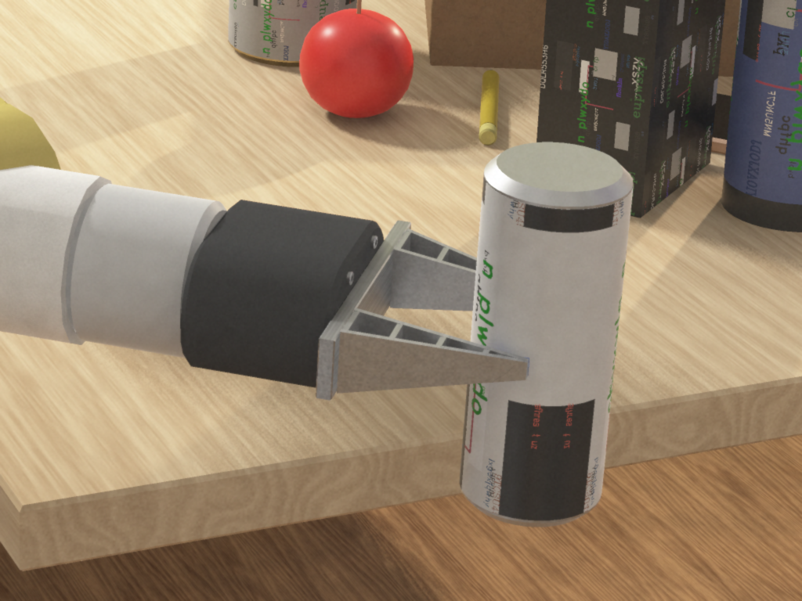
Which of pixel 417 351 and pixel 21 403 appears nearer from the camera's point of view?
pixel 417 351

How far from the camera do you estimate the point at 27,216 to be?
108.6 cm

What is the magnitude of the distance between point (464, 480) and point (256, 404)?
0.656 feet

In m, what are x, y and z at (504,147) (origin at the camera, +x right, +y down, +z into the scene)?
(0.055, -0.081, 1.573)

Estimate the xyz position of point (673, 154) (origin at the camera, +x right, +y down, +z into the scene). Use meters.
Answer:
(0.139, -0.074, 1.510)

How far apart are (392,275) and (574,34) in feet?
1.28

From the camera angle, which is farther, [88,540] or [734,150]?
[734,150]

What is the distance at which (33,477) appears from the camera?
1.20 meters

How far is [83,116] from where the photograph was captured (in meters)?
1.59

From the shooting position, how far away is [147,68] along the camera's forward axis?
166.1 centimetres

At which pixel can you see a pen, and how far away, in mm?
(489,107), 1601 mm

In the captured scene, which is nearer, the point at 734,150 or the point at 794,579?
the point at 734,150

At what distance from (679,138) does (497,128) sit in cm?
12.5

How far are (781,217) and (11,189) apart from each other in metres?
0.51

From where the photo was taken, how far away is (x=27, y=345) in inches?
51.85

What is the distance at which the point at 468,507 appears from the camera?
2690 millimetres

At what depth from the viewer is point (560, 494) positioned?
1.08 meters

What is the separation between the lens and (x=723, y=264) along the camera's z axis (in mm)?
1439
